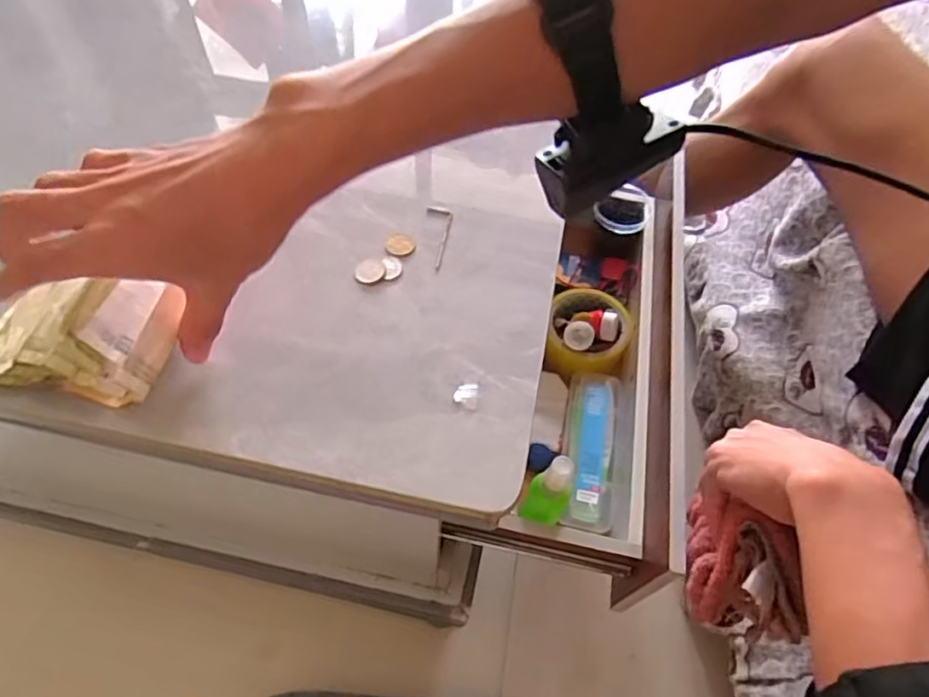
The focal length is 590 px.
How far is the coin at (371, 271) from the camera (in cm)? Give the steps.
Endpoints: (353, 271), (385, 271)
True span ≈ 2.1 cm
Span in the image = 385 - 353 = 32 px
Depth = focal length · true span / span in the image = 590 · 2.1 / 32 = 38.7 cm
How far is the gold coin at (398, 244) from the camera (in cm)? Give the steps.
Endpoints: (384, 246), (416, 246)
True span ≈ 2.2 cm
Span in the image = 416 - 384 = 32 px
Depth = focal length · true span / span in the image = 590 · 2.2 / 32 = 40.6 cm
